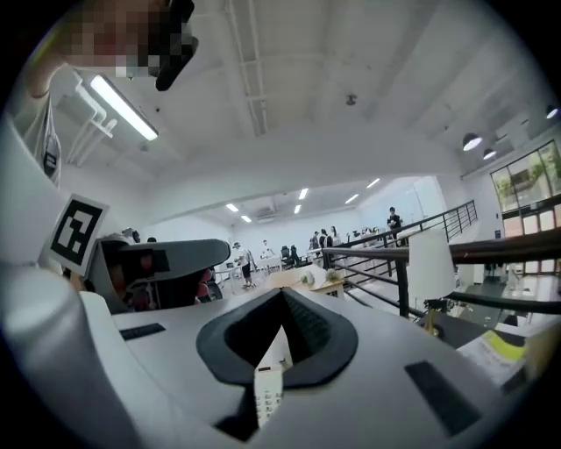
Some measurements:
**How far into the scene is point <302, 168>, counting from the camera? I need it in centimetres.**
229.4 centimetres

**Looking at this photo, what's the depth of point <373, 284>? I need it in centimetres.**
206.0 centimetres

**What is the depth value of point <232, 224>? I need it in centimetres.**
528.3 centimetres

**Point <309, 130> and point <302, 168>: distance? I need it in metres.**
0.920 metres

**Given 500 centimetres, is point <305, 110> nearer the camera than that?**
Yes

